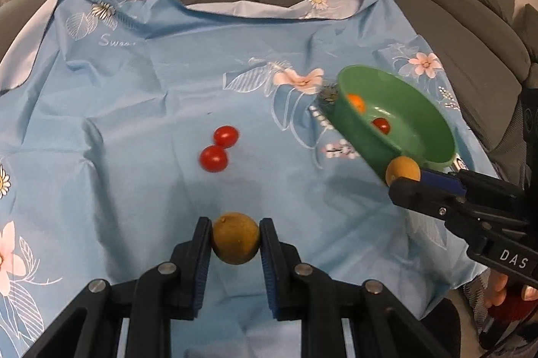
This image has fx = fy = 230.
**Question:** Treated as a south-up map, would the red tomato at pixel [213, 159] lie to the north of the tan fruit at pixel [234, 230]?
**Answer:** No

**Question:** Dragging the green bowl at pixel [420, 135] to the left in the image: away from the centre or toward the centre?
**Answer:** Toward the centre

